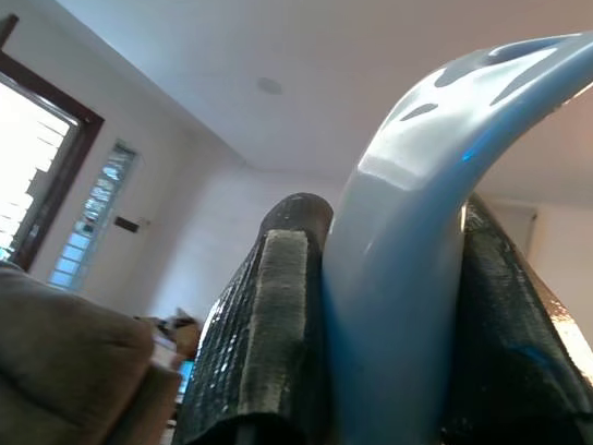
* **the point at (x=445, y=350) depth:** 6 cm
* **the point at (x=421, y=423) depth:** 6 cm
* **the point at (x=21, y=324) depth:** 88 cm
